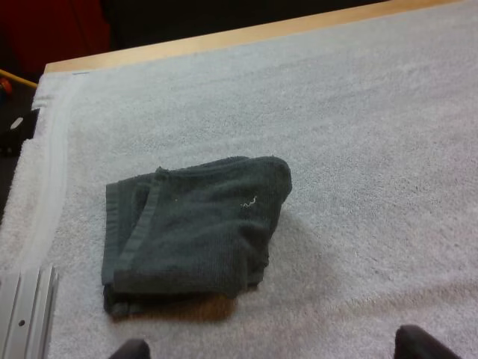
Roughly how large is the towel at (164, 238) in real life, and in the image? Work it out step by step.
Real span ≈ 17.2 cm
Edges: (104, 247), (276, 223)
Span in pixels = √((276 - 104)² + (247 - 223)²) = 174 px
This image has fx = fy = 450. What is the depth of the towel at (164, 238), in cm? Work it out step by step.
Depth = focal length · real span / span in pixels = 450 · 17.2 / 174 = 44.5 cm
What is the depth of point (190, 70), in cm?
65.2
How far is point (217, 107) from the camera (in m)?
0.589
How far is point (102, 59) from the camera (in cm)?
73.1
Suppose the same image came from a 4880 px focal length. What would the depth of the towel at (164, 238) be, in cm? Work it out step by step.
Depth = focal length · real span / span in pixels = 4880 · 17.2 / 174 = 482.4 cm
